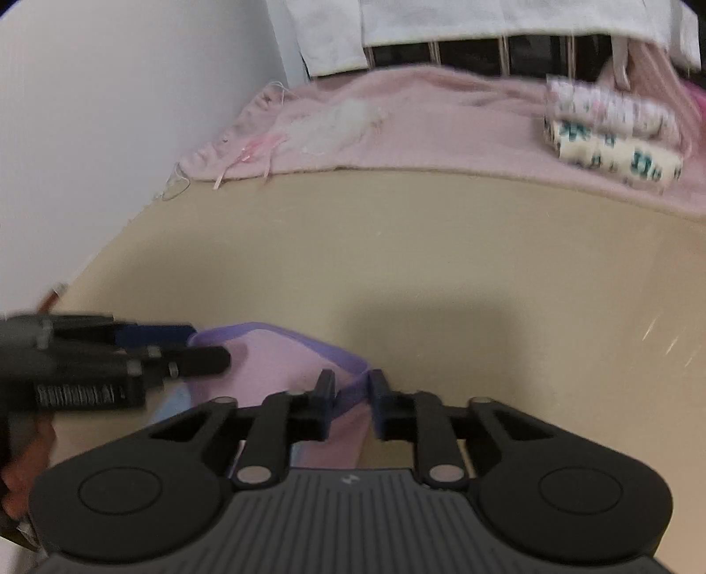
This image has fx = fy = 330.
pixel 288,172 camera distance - 398 millimeters.
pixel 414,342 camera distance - 190 millimeters.
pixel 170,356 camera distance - 147 millimeters.
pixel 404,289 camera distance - 221 millimeters.
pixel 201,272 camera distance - 284 millimeters.
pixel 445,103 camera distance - 434 millimeters.
